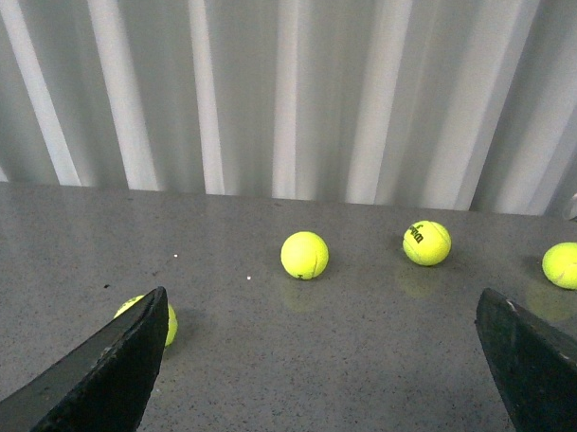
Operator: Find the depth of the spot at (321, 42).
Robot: About 61.5 centimetres from the camera.
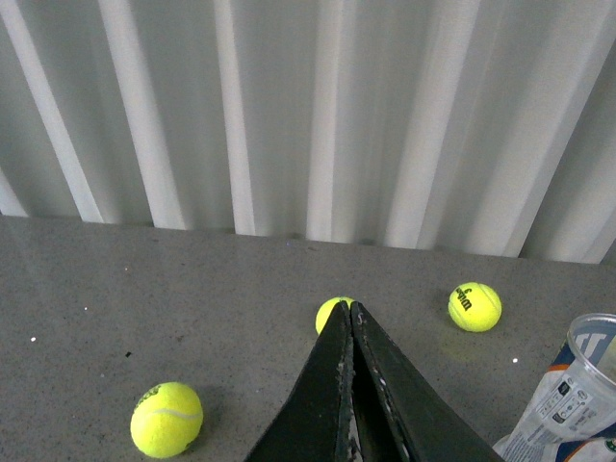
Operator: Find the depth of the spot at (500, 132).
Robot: About 59.6 centimetres from the camera.
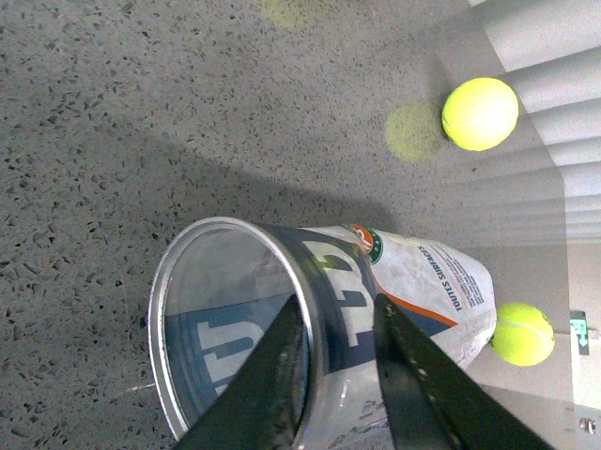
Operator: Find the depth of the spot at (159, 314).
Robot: About 12.3 centimetres from the camera.
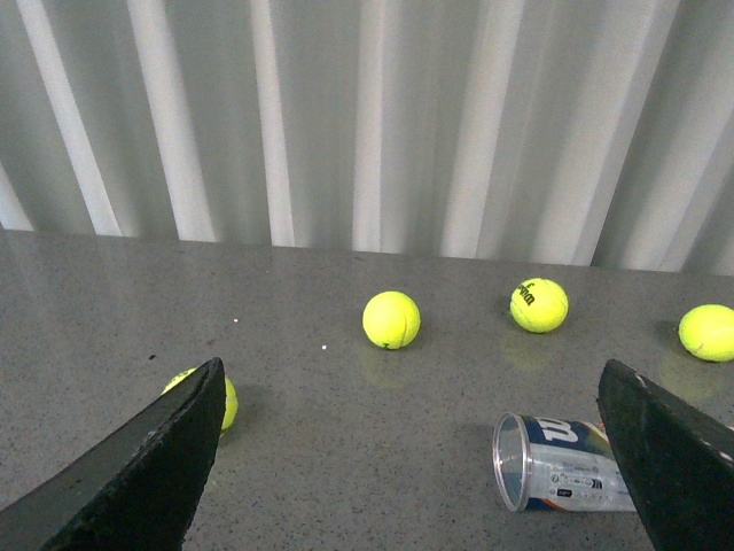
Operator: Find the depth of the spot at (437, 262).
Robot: About 74.3 centimetres from the camera.
